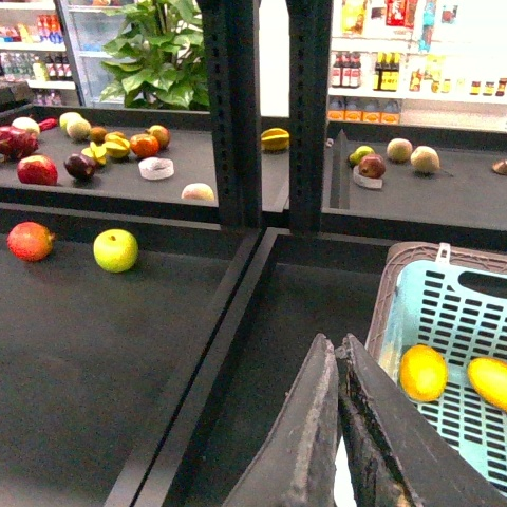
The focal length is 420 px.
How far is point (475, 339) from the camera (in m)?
0.589
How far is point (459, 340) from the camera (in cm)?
59.7
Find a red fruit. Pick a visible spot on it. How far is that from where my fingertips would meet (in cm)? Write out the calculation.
Where the fingertips would meet: pixel (332, 347), depth: about 10.2 cm
Red fruit: pixel (31, 241), depth: about 84.2 cm
Ahead = object depth - fingertip depth = 84.2 - 10.2 = 74.0 cm
Right of the fingertips: about -54.1 cm
Down from the fingertips: about -5.7 cm
Total distance = sqrt(ahead^2 + right^2 + down^2) = sqrt(74.0^2 + (-54.1)^2 + (-5.7)^2) = 91.8 cm
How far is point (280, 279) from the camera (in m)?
0.826
